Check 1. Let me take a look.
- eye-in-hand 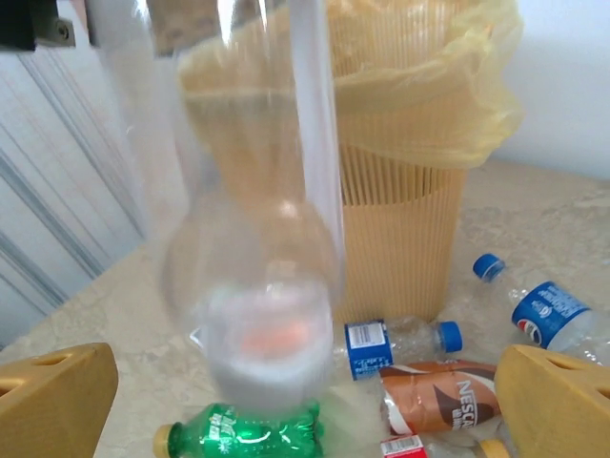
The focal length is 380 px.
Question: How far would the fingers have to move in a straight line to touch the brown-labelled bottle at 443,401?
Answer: 27.2cm.

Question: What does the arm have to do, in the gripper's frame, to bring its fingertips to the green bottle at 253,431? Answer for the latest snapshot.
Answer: Left by 4.6cm, down by 23.4cm, forward by 14.1cm.

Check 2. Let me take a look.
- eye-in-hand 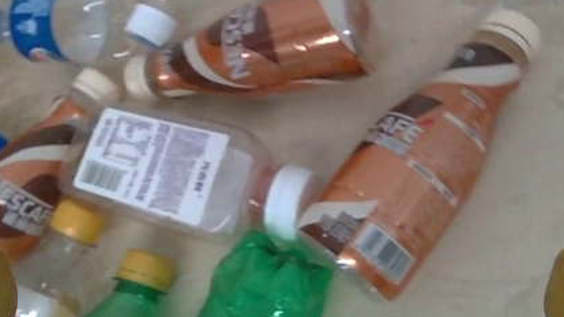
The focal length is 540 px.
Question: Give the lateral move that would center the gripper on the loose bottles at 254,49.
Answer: Left by 1.5cm.

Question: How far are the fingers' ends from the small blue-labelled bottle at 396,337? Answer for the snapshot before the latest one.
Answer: 29.8cm.

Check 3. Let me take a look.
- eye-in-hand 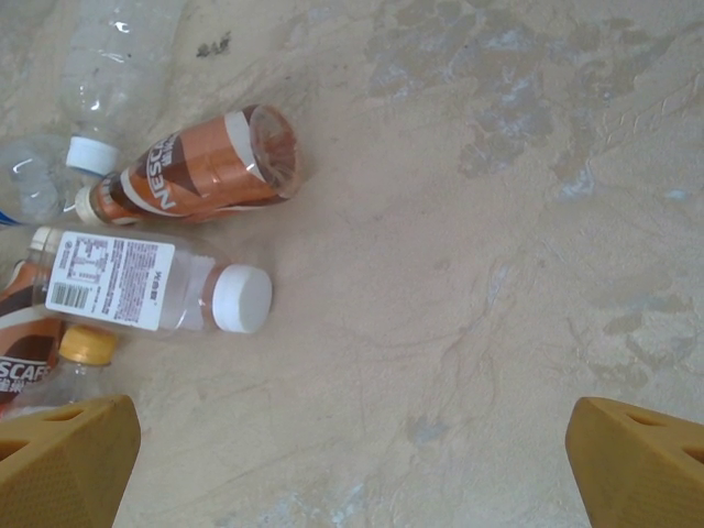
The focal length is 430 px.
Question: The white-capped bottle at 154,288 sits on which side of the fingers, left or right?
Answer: Left.

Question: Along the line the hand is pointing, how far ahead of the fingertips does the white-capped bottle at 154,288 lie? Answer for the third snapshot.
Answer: 15.3cm.

